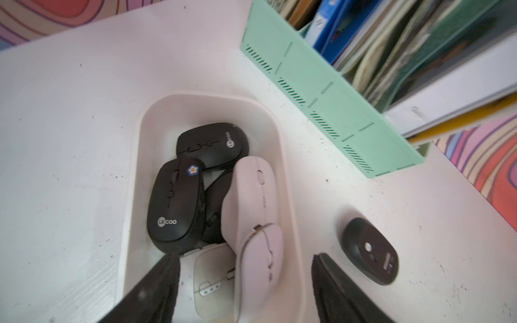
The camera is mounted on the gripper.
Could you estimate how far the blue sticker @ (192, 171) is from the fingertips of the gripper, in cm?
~13.9 cm
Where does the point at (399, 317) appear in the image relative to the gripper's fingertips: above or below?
below
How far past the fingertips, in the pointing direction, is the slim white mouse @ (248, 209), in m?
~0.085 m
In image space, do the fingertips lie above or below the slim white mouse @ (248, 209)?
below
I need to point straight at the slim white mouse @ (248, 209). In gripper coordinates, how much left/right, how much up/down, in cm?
left: 0.3 cm, down: 3.8 cm
